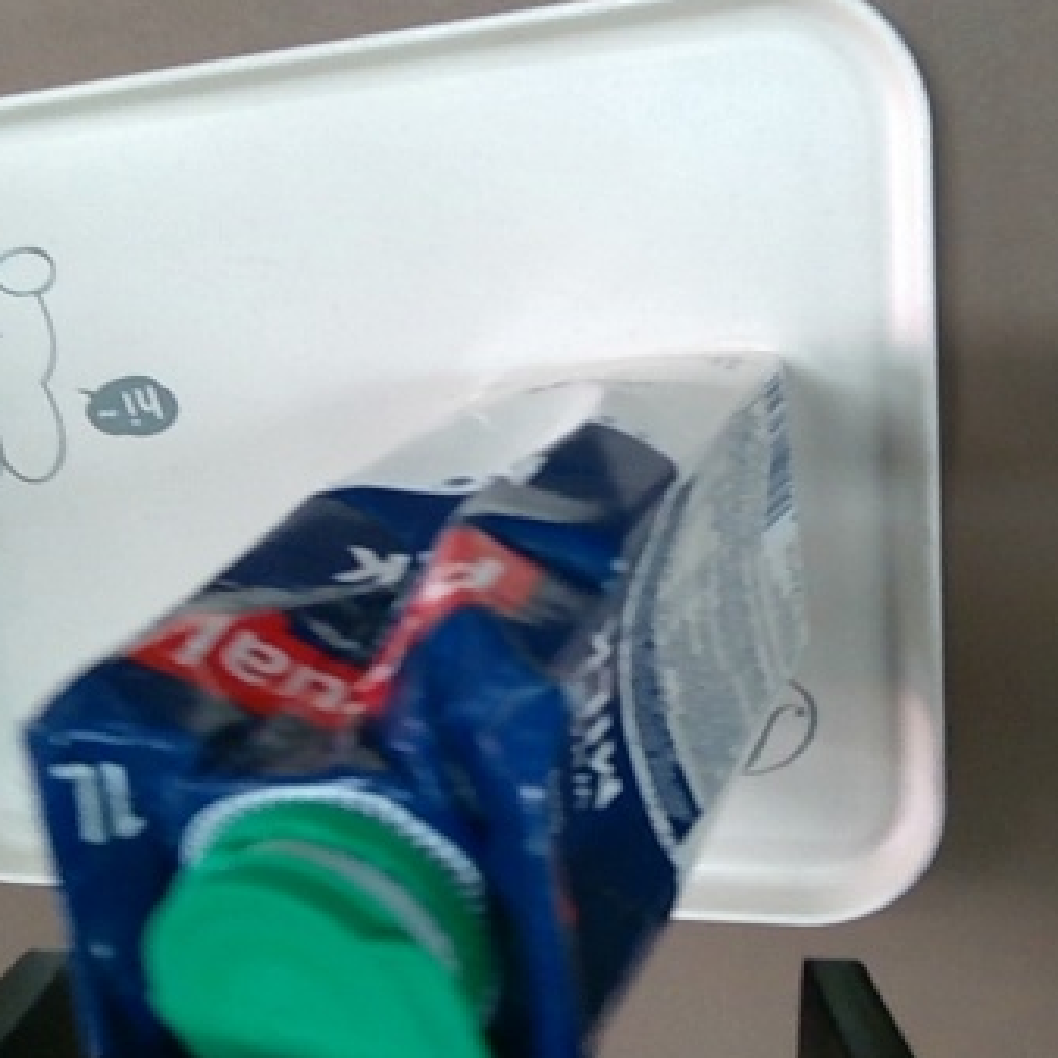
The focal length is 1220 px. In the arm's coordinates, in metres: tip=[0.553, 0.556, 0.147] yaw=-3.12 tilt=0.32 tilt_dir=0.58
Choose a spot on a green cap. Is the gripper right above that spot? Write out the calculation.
Green cap: pixel (317, 959)
Spot straight below the gripper: (647, 629)
Gap right in the image ≈ 0.005 m, ignoring height (the point only appears left of the landing spot because of the viewpoint)
Gap up in the image ≈ 0.040 m, ignoring height (the point only appears below the landing spot because of the viewpoint)
Image right, in the arm's axes = (cos(yaw), sin(yaw)) = (cos(-3.12), sin(-3.12)) = (-1.000, -0.022)
Image up, in the arm's axes = (-sin(yaw), cos(yaw)) = (0.022, -1.000)
Move = gap right × image right + gap up × image up = 0.005 × (-1.000, -0.022) + 0.040 × (0.022, -1.000) = (-0.004, -0.040) m
Goal = tip + move = (0.553, 0.556) + (-0.004, -0.040) = (0.549, 0.516) m
Length of the move = √((-0.004)² + (-0.040)²) = 0.040 m
Lined up (within 0.02 m)? 0.040 ≥ 0.02, so no
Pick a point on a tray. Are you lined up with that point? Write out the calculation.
Tray: pixel (170, 295)
Spot straight below the gripper: (647, 629)
Gap right in the image ≈ -0.123 m
Gap up in the image ≈ 0.080 m
Image right, in the arm's axes = (cos(yaw), sin(yaw)) = (cos(-3.12), sin(-3.12)) = (-1.000, -0.022)
Image up, in the arm's axes = (-sin(yaw), cos(yaw)) = (0.022, -1.000)
Move = gap right × image right + gap up × image up = -0.123 × (-1.000, -0.022) + 0.080 × (0.022, -1.000) = (0.125, -0.077) m
Goal = tip + move = (0.553, 0.556) + (0.125, -0.077) = (0.678, 0.479) m
Length of the move = √(0.125² + (-0.077)²) = 0.147 m
Lined up (within 0.02 m)? 0.147 ≥ 0.02, so no
